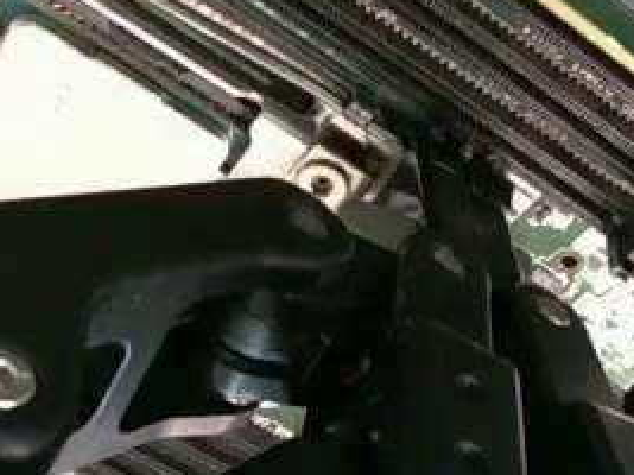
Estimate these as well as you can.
What depth would a depth sensor at the camera report for point (x=521, y=352)? 11.4 centimetres
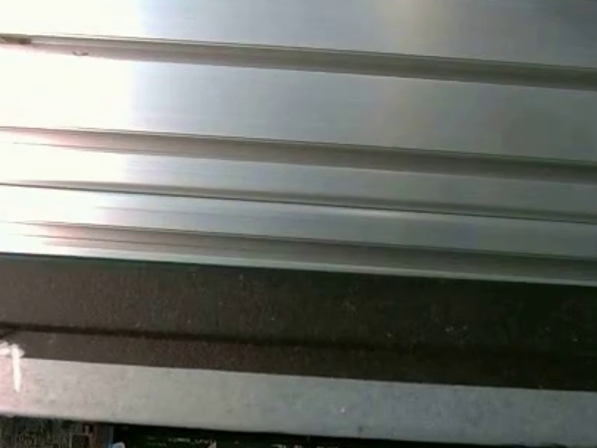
What depth would a depth sensor at the camera report for point (x=155, y=184)? 25.0 centimetres
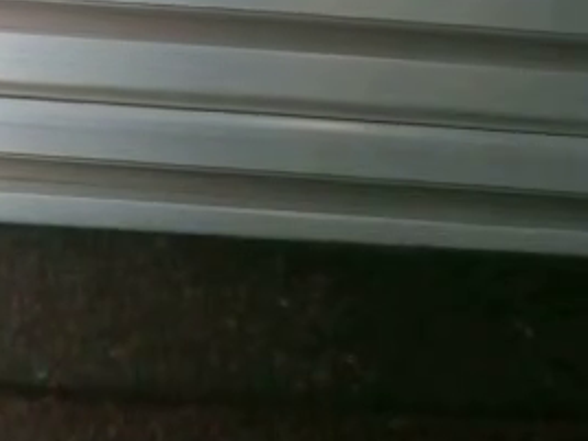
What depth would a depth sensor at the camera report for point (x=415, y=80)? 22.8 centimetres
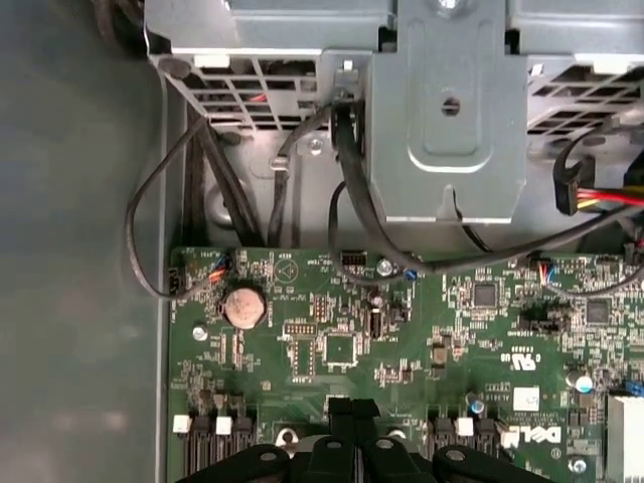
What depth would a depth sensor at the camera report for point (x=343, y=163)? 13.3 centimetres
